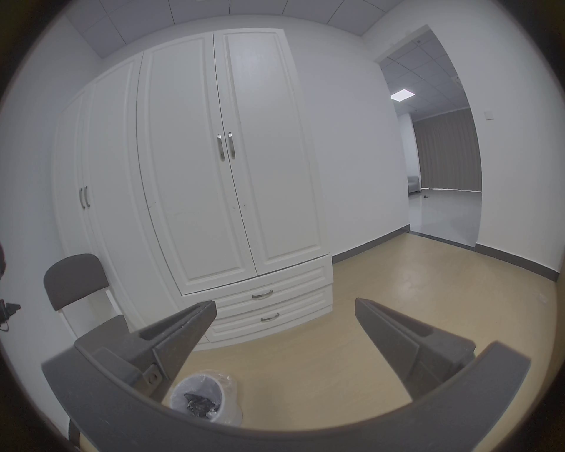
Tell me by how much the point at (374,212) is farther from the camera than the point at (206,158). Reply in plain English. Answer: The depth offset of the point at (374,212) relative to the point at (206,158) is 94.9 cm.
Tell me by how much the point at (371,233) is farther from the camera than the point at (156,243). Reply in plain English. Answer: The depth offset of the point at (371,233) relative to the point at (156,243) is 99.2 cm.
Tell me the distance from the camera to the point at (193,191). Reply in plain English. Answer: The point at (193,191) appears at a camera distance of 56.7 cm.
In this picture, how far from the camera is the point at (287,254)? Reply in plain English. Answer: From the viewpoint of this photo, the point at (287,254) is 73.6 cm away.
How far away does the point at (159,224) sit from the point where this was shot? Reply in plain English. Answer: In camera coordinates, the point at (159,224) has a depth of 55.0 cm.
